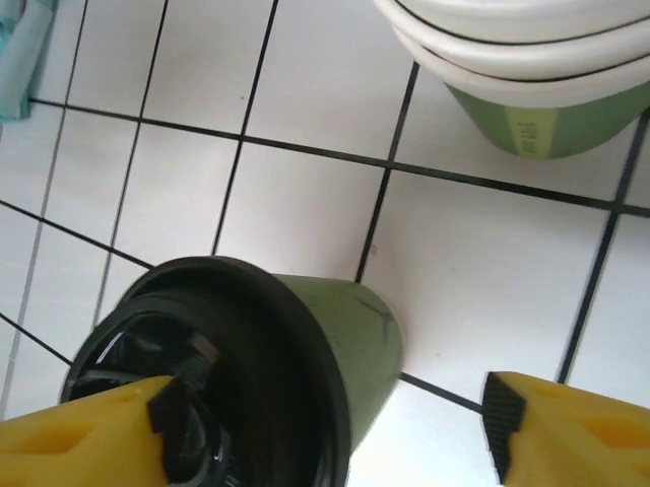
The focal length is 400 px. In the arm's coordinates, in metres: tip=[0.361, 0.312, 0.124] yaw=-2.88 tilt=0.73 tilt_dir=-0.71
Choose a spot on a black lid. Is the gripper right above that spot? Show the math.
Black lid: pixel (269, 385)
Where the gripper would land: (437, 342)
Offset right in the picture ≈ -0.014 m
Offset up in the picture ≈ 0.003 m
Picture right, in the arm's axes = (cos(yaw), sin(yaw)) = (cos(-2.88), sin(-2.88)) = (-0.966, -0.259)
Picture up, in the arm's axes = (-sin(yaw), cos(yaw)) = (0.259, -0.966)
Move = offset right × picture right + offset up × picture up = -0.014 × (-0.966, -0.259) + 0.003 × (0.259, -0.966) = (0.014, 0.001) m
New position = tip + move = (0.361, 0.312) + (0.014, 0.001) = (0.375, 0.313) m
Length of the move = √(0.014² + 0.001²) = 0.014 m
Lined up (within 0.02 m)? 0.014 < 0.02, so yes
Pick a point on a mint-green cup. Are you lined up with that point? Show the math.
Mint-green cup: pixel (567, 131)
Where the gripper would land: (437, 342)
Offset right in the picture ≈ 0.055 m
Offset up in the picture ≈ 0.070 m
Picture right, in the arm's axes = (cos(yaw), sin(yaw)) = (cos(-2.88), sin(-2.88)) = (-0.966, -0.259)
Picture up, in the arm's axes = (-sin(yaw), cos(yaw)) = (0.259, -0.966)
Move = offset right × picture right + offset up × picture up = 0.055 × (-0.966, -0.259) + 0.070 × (0.259, -0.966) = (-0.035, -0.082) m
New position = tip + move = (0.361, 0.312) + (-0.035, -0.082) = (0.326, 0.230) m
Length of the move = √((-0.035)² + (-0.082)²) = 0.089 m
Lined up (within 0.02 m)? 0.089 ≥ 0.02, so no
